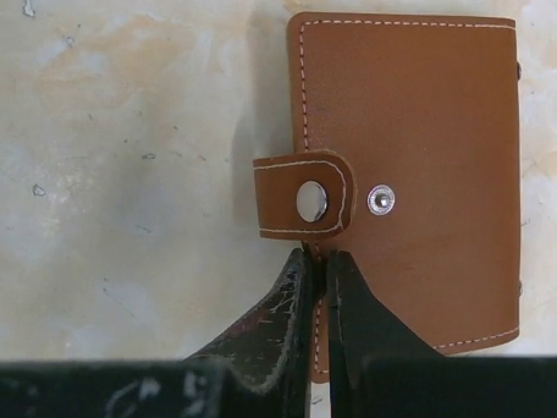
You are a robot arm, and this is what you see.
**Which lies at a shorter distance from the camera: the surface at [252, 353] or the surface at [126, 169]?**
surface at [252, 353]

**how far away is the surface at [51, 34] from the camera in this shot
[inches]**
5.5

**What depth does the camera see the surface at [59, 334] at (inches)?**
5.9

